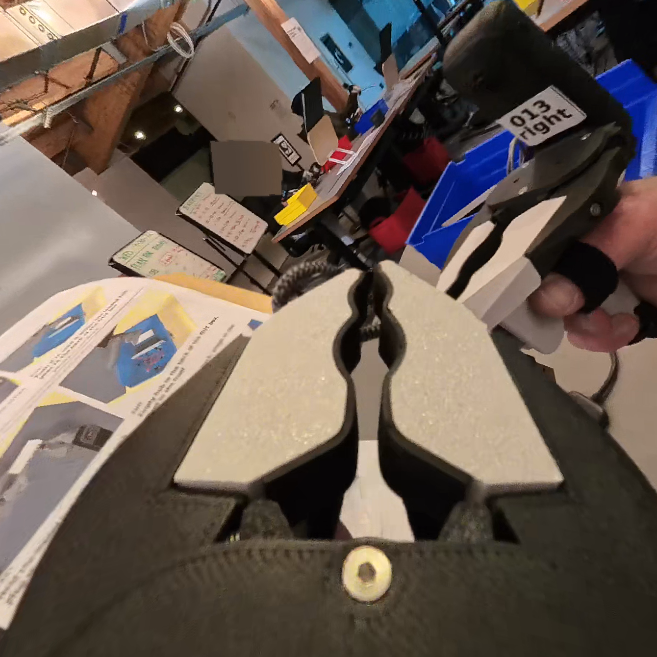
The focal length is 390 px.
distance camera the surface at (418, 203) Answer: Approximately 2.888 m
Camera distance of the surface at (613, 251)? Answer: Approximately 0.166 m
Judging from the image, how far is the surface at (318, 317) from the surface at (613, 251)? Answer: Approximately 0.152 m
What's nearer the camera in this picture, the surface at (240, 429) or the surface at (382, 130)? Answer: The surface at (240, 429)
Judging from the image, how far is the surface at (379, 275) from the surface at (240, 429)? Answer: Approximately 0.062 m
